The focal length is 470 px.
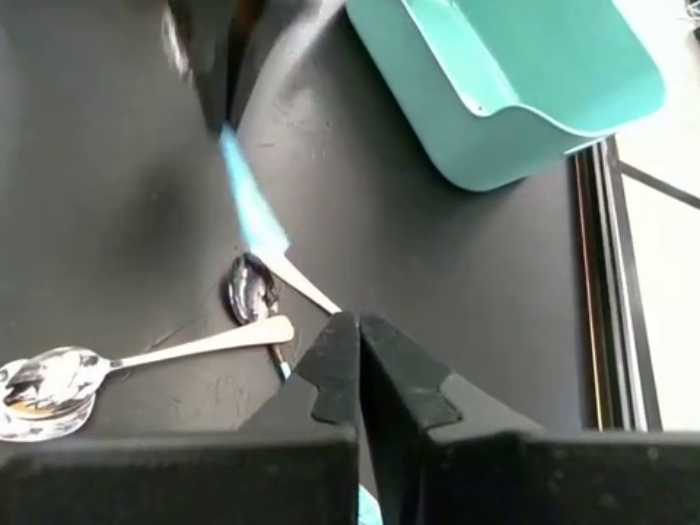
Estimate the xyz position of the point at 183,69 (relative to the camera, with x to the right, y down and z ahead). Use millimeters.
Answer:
(-132, -153, 362)

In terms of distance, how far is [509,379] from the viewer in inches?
15.48

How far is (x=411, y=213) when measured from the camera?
1.352ft

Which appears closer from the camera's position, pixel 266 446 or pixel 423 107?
pixel 266 446

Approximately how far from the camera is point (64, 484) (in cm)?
3.4

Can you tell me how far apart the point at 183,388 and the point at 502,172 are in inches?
11.81

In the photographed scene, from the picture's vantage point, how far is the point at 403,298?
376mm

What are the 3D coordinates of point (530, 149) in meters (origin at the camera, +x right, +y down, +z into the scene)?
(0.134, -0.085, 0.367)

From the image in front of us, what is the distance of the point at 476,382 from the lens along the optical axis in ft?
1.237

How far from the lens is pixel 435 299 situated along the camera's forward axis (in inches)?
15.32

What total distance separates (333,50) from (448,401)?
0.439 meters

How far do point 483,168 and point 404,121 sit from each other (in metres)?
0.094

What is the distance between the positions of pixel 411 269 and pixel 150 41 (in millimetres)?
276

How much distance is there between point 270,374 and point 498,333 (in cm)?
20.1

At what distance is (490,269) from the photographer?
429mm

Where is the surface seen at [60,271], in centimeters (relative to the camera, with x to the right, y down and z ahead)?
(-17.6, 0.6, 27.0)

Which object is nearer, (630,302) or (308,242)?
(308,242)

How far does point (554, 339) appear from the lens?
0.432 metres

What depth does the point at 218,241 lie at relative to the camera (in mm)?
323

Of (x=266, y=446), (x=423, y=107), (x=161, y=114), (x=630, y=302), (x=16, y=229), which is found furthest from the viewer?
(x=630, y=302)

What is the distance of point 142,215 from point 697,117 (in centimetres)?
331.4

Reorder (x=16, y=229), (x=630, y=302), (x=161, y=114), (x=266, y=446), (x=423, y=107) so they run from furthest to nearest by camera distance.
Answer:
(x=630, y=302), (x=423, y=107), (x=161, y=114), (x=16, y=229), (x=266, y=446)

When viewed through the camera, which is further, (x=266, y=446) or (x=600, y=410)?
(x=600, y=410)
